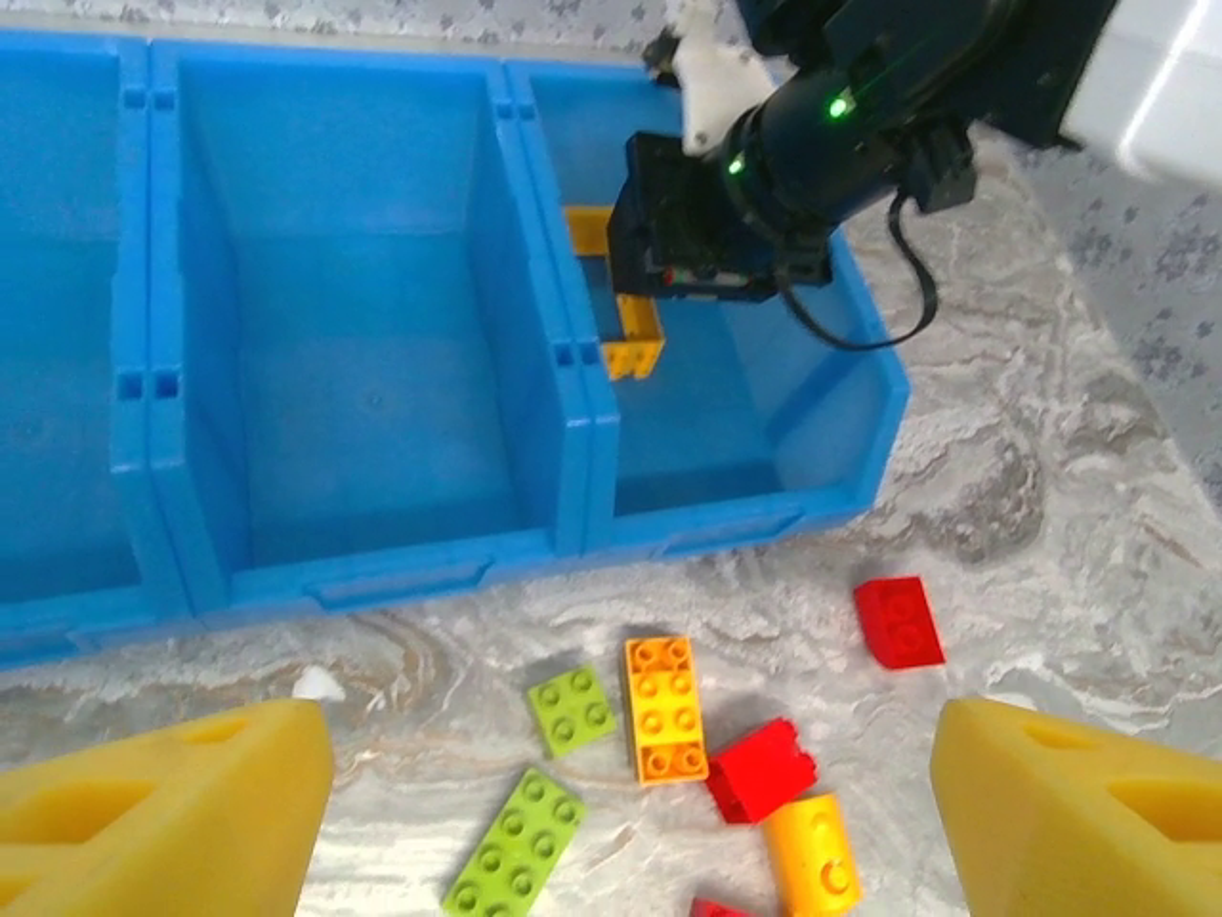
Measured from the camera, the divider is 30 centimeters away.
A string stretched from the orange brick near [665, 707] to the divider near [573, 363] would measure 16 centimeters.
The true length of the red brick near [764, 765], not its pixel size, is 5 centimeters.
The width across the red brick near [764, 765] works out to 3 centimeters.
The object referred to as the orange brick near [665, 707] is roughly 6 centimeters long.
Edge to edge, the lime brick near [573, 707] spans 3 centimeters.
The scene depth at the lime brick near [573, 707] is 33 centimeters.
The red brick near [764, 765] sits 33 centimeters from the camera.
